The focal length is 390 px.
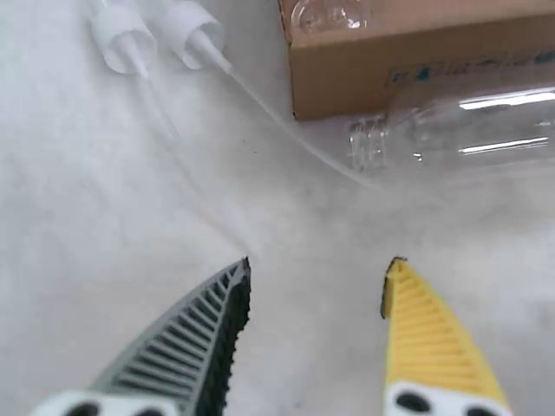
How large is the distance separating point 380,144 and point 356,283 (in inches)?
2.60

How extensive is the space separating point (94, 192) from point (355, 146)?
0.419 feet

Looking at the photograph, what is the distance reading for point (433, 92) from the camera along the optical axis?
0.171 meters

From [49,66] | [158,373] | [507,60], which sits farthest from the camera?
[49,66]

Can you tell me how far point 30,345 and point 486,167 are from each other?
0.703 feet

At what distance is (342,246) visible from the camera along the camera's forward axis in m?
0.171

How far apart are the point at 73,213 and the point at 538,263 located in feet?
0.681

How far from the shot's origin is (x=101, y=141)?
19.8 cm

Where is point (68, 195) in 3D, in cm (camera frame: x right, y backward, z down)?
(-10.3, -19.1, -0.7)

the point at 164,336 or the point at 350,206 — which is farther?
the point at 350,206

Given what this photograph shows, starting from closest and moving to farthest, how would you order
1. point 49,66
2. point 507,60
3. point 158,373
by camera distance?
point 158,373, point 507,60, point 49,66

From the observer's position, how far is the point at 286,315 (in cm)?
16.4

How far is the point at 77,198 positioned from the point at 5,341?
0.070 meters

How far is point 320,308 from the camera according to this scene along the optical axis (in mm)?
163

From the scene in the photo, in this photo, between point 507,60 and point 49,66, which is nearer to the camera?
point 507,60

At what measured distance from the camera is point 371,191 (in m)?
0.177

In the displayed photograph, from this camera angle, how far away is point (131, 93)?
0.204m

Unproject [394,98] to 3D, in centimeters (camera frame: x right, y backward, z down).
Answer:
(5.1, -17.3, -4.9)

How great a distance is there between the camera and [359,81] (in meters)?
0.158

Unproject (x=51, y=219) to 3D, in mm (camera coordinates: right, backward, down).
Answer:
(-109, -188, 5)

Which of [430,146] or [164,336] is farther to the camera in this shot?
[430,146]

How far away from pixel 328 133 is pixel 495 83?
0.242 feet

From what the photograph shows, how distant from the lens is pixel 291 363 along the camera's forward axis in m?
0.159
